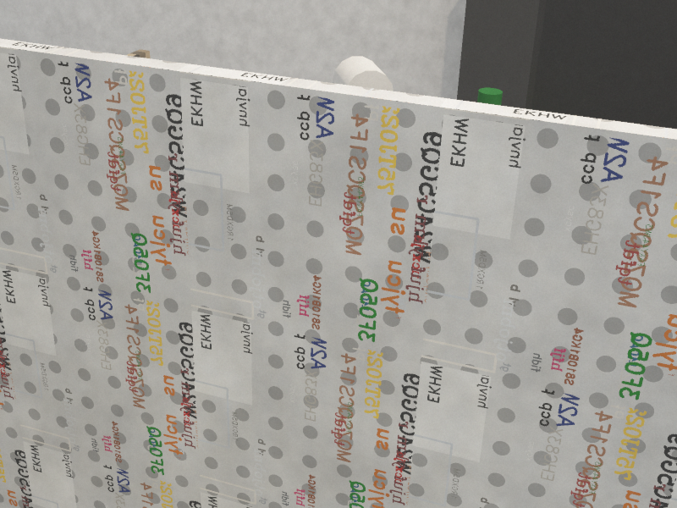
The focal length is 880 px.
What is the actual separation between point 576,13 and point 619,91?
4.41 inches

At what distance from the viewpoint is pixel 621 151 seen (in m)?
0.532

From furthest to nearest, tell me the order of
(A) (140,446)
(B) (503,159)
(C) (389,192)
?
(A) (140,446) → (C) (389,192) → (B) (503,159)

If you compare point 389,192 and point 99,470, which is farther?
point 99,470

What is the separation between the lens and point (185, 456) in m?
0.771

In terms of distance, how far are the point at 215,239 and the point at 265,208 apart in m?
0.052

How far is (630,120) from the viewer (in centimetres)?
112.7

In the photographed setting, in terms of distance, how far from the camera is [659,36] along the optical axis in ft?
3.523

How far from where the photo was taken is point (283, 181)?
0.620 metres

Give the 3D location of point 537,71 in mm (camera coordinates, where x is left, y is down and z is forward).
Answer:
(-258, -237, 1142)

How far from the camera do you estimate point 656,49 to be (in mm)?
1081

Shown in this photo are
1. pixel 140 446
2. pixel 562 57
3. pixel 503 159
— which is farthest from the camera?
pixel 562 57

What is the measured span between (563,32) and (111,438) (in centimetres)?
73.3

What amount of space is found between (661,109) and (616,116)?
2.15 inches

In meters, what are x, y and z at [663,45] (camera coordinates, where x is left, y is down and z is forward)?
(-0.397, -0.255, 1.076)

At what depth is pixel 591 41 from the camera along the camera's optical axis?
110.4 centimetres

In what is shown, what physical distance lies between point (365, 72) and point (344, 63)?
4.7cm

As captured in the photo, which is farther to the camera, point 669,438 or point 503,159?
point 669,438

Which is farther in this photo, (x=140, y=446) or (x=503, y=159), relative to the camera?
(x=140, y=446)

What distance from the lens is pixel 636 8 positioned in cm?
106.9

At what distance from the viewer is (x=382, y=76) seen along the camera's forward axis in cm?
90.8

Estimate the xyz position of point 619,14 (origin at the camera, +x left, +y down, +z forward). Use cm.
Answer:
(-34.4, -29.3, 107.9)

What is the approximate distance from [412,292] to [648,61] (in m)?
0.631
